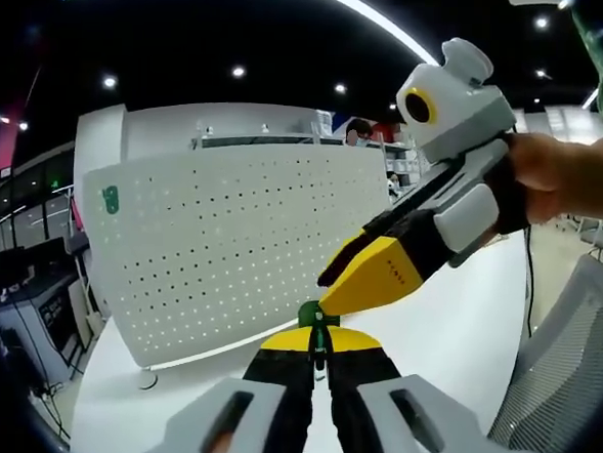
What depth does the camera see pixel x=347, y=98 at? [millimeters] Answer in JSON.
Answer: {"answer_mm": 3462}
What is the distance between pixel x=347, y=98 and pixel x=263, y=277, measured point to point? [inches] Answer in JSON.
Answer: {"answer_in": 158.8}
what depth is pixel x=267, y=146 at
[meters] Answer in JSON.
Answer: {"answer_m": 0.393}
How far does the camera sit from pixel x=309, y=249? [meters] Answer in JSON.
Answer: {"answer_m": 0.451}
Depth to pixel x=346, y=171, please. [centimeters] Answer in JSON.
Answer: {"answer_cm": 49.9}
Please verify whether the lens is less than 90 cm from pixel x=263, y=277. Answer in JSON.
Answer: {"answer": true}
